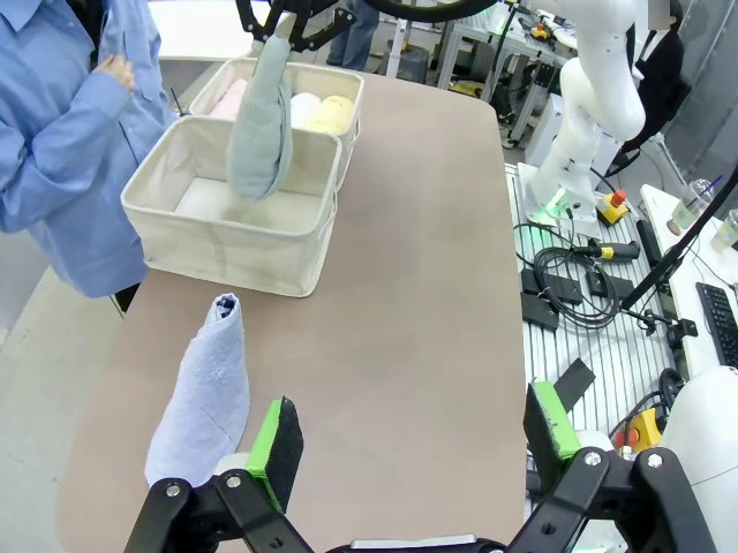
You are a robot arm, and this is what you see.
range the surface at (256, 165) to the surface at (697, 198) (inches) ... 45.3
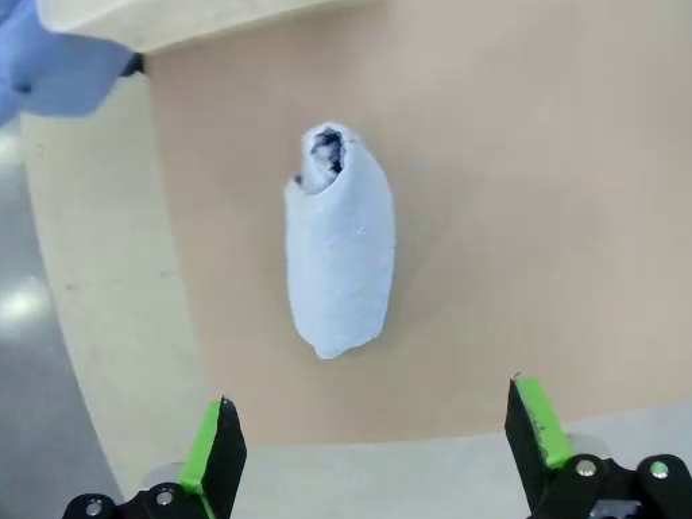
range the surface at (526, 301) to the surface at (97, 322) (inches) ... 60.6
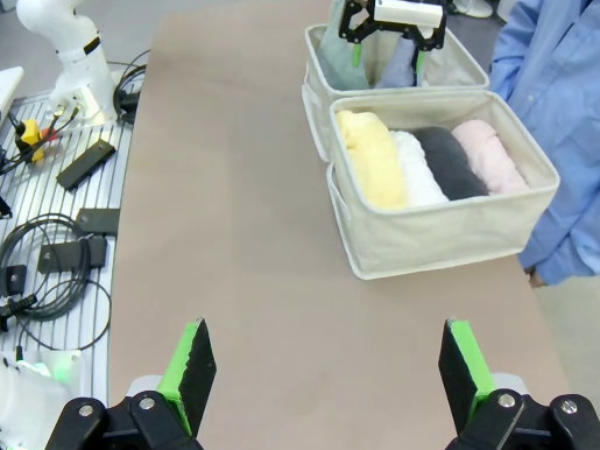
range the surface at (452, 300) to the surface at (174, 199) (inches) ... 17.6
